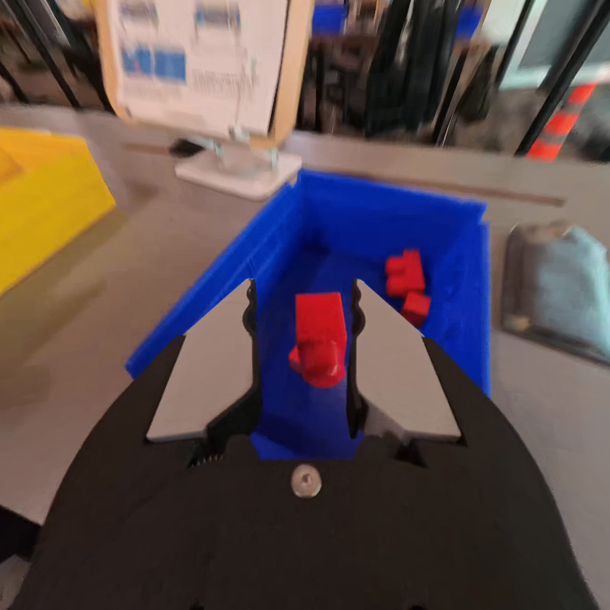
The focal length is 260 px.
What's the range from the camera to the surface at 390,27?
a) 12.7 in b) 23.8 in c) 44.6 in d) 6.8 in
c) 44.6 in
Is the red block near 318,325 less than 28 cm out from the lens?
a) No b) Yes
b) Yes
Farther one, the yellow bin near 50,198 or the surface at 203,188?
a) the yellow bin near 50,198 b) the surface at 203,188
b) the surface at 203,188
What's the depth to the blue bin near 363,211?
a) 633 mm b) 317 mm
b) 317 mm
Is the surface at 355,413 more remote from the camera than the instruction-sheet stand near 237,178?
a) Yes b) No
b) No
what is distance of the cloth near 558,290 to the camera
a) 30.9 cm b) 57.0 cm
a) 30.9 cm
